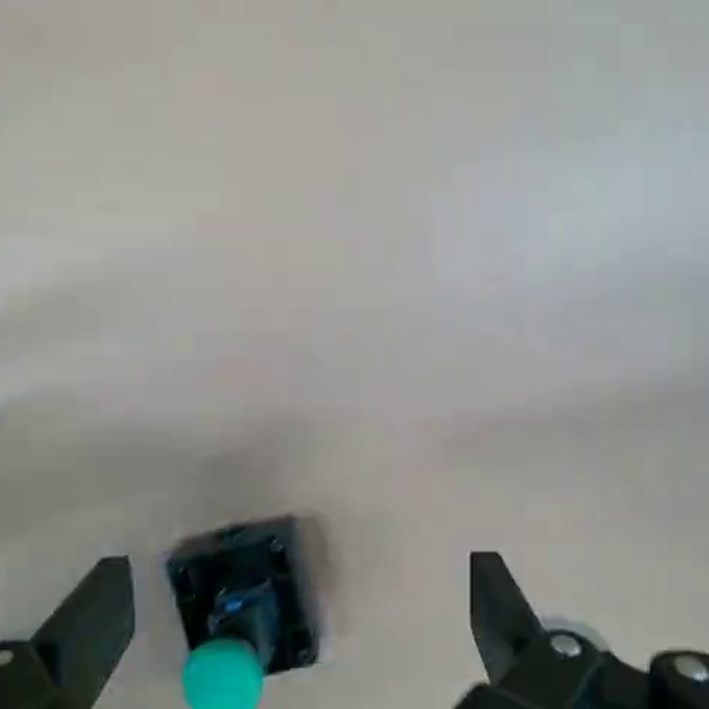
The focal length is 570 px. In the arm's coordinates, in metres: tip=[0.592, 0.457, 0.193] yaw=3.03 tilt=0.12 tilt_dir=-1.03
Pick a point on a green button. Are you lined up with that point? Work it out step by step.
Green button: at (222, 677)
Going straight down, the gripper lands at: (349, 442)
Error right in the picture ≈ -0.058 m
Error up in the picture ≈ -0.102 m
Picture right, in the arm's axes = (cos(yaw), sin(yaw)) = (cos(3.03), sin(3.03)) = (-0.994, 0.111)
Picture up, in the arm's axes = (-sin(yaw), cos(yaw)) = (-0.111, -0.994)
Move = error right × picture right + error up × picture up = -0.058 × (-0.994, 0.111) + (-0.102) × (-0.111, -0.994) = (0.069, 0.095) m
Target = tip + move = (0.592, 0.457) + (0.069, 0.095) = (0.661, 0.552) m
Distance to move = √(0.069² + 0.095²) = 0.117 m
Lined up (within 0.02 m)? 0.117 ≥ 0.02, so no
